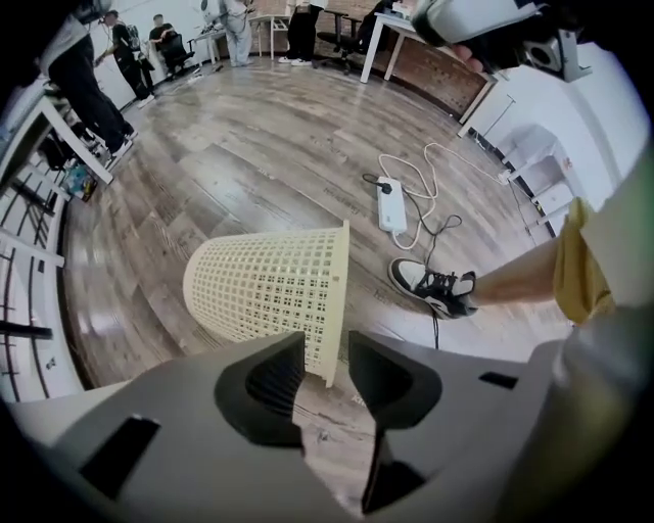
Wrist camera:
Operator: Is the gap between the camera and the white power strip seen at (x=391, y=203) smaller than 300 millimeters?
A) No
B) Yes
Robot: A
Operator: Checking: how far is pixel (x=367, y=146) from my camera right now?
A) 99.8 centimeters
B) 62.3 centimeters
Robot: B
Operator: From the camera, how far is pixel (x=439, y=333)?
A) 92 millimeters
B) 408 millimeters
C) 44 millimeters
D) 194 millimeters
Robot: B
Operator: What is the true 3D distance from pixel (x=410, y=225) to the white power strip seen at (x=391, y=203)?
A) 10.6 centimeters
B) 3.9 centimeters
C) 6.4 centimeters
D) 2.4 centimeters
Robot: A
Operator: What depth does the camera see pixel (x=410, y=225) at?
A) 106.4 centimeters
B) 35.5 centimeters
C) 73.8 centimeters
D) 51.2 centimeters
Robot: D
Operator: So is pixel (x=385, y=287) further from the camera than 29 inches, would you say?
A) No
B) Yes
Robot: A
